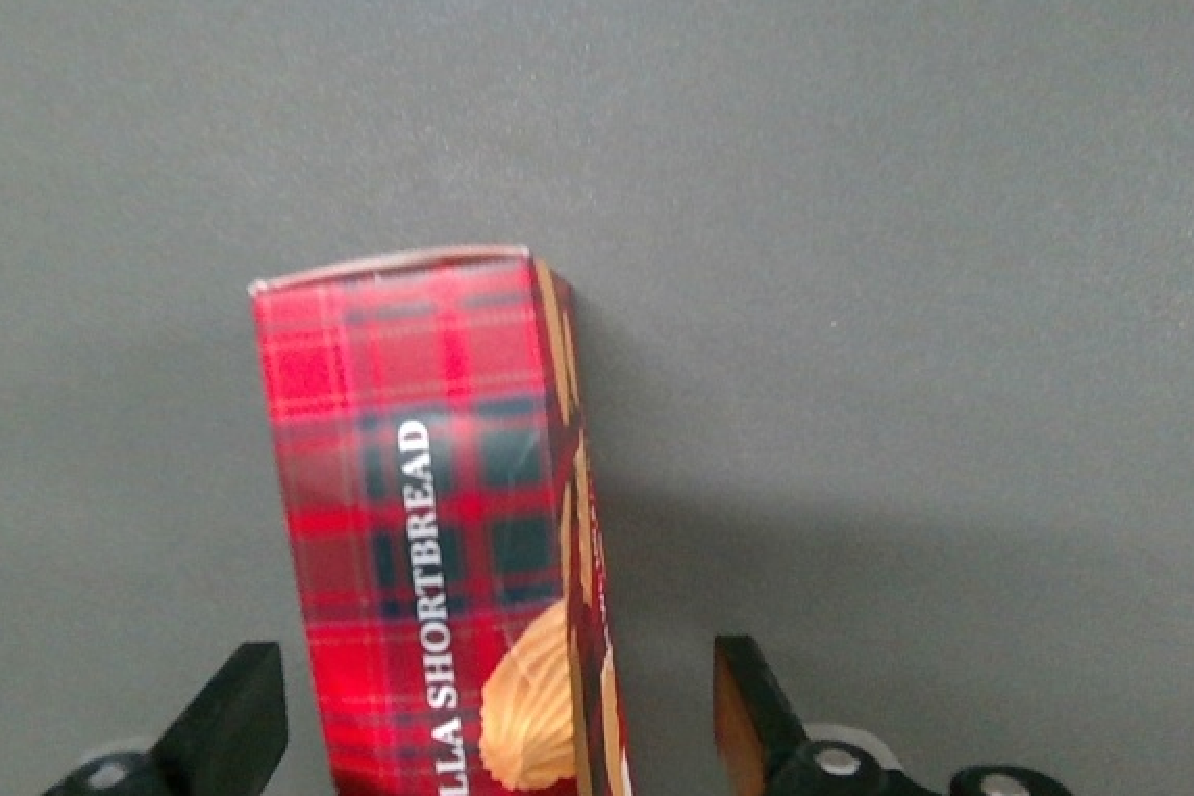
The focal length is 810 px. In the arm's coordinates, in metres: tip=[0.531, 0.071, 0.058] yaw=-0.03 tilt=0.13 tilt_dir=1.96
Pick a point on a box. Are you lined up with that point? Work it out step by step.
Box: at (438, 567)
Going straight down, the gripper lands at: (491, 648)
Gap right in the picture ≈ -0.002 m
Gap up in the picture ≈ 0.029 m
Picture right, in the arm's axes = (cos(yaw), sin(yaw)) = (cos(-0.03), sin(-0.03)) = (1.000, -0.030)
Picture up, in the arm's axes = (-sin(yaw), cos(yaw)) = (0.030, 1.000)
Move = gap right · picture right + gap up · picture up = -0.002 · (1.000, -0.030) + 0.029 · (0.030, 1.000) = (-0.001, 0.029) m
Goal = tip + move = (0.531, 0.071) + (-0.001, 0.029) = (0.530, 0.100) m
Distance to move = √((-0.001)² + 0.029²) = 0.029 m
Lined up (within 0.02 m)? 0.029 ≥ 0.02, so no
